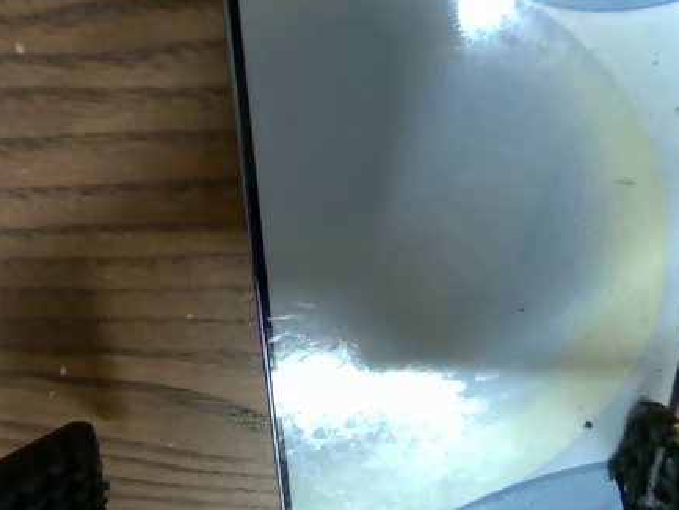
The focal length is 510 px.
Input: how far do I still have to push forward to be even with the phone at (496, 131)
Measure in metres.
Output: Around 0.014 metres.
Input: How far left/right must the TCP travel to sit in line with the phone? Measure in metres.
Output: 0.025 metres to the right.
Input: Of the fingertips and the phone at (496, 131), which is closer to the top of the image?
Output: The phone at (496, 131).
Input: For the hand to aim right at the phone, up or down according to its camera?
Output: Up.
